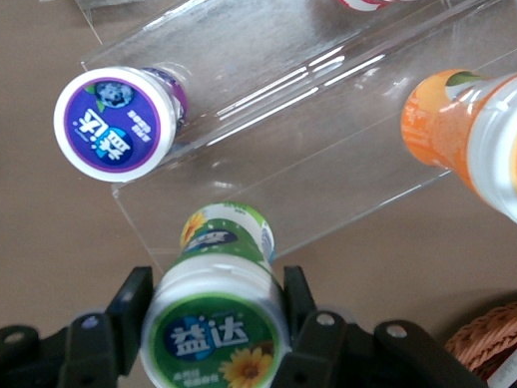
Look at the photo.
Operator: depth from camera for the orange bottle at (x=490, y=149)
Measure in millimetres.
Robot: 124 mm
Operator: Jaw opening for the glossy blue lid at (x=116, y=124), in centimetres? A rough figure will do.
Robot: 6 cm
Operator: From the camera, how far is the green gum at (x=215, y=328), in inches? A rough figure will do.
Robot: 5 in
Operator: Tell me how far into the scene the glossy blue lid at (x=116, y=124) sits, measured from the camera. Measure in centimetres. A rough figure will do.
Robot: 18 cm
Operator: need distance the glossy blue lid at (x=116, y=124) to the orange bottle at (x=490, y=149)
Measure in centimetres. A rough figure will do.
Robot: 15 cm
